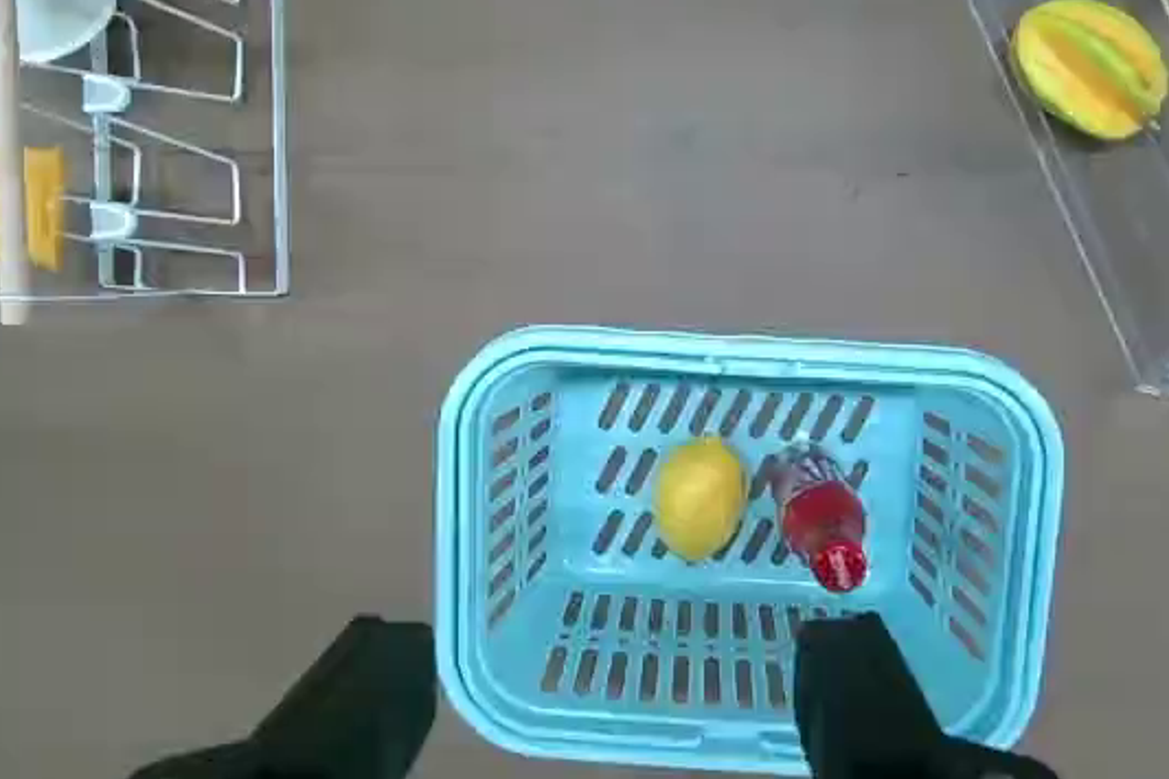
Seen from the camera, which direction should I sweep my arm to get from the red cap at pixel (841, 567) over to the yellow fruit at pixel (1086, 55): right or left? right
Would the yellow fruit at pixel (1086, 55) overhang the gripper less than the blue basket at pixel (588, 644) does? yes
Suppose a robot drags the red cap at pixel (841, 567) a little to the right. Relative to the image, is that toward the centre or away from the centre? away from the centre
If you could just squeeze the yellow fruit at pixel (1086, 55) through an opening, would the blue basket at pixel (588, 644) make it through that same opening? no
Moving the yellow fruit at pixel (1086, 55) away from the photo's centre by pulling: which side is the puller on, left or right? right
